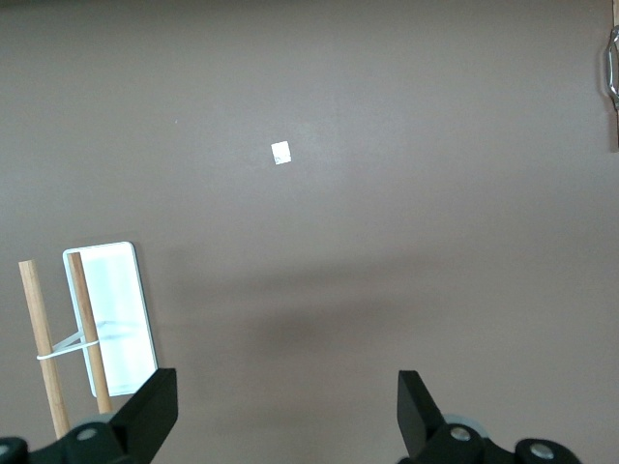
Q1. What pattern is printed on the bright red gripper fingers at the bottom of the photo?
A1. The fingers are plain black, not red

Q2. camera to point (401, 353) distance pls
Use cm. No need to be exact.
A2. About 59 centimeters.

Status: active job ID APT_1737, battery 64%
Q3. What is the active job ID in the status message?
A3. APT_1737

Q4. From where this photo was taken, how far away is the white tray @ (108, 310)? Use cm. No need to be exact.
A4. About 58 centimeters.

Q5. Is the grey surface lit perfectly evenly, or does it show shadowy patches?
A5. It shows shadowy patches

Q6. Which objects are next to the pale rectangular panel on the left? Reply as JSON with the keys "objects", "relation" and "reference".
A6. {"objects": "two wooden rods", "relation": "next to", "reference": "pale rectangular panel"}

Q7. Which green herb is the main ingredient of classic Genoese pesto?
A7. Basil

